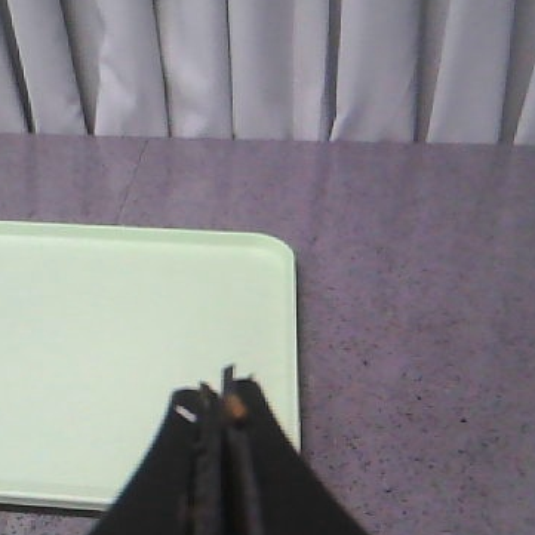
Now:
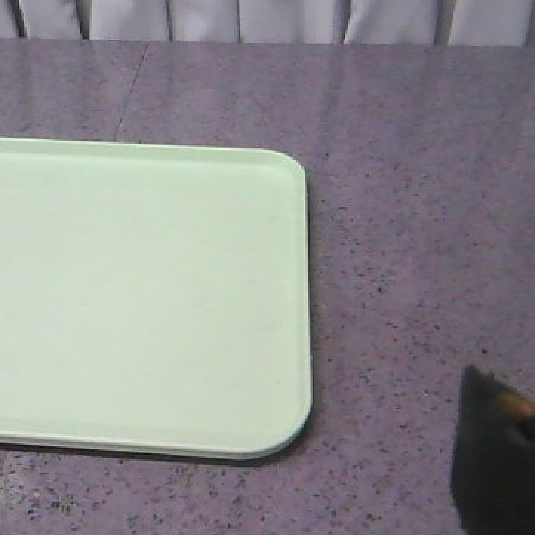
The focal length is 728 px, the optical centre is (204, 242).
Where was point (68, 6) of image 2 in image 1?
[75, 105]
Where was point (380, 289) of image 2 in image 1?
[365, 362]
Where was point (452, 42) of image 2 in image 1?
[430, 139]
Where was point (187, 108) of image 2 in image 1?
[184, 197]
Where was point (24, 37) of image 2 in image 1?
[33, 133]
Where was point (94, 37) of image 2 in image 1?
[98, 133]
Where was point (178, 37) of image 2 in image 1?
[177, 134]
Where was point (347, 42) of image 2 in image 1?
[333, 139]
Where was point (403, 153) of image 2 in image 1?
[386, 239]
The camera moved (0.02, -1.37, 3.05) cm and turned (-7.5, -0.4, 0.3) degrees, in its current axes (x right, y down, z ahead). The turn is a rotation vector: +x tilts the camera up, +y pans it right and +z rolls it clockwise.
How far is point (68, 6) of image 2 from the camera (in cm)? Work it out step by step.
Match in image 1: (75, 105)
Lens distortion: small
With the camera's turn undone = (75, 105) rotated by (7.5, 0.4, -0.3) degrees = (75, 4)
Shift in x = 75 - 68 = 7 px, too small to triangulate
Depth ≈ 73.2 cm
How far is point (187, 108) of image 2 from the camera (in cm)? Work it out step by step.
Match in image 1: (184, 197)
Lens distortion: small
With the camera's turn undone = (184, 197) rotated by (7.5, 0.4, -0.3) degrees = (188, 100)
Shift in y = 100 - 108 = -8 px, too small to triangulate
Depth ≈ 61.9 cm
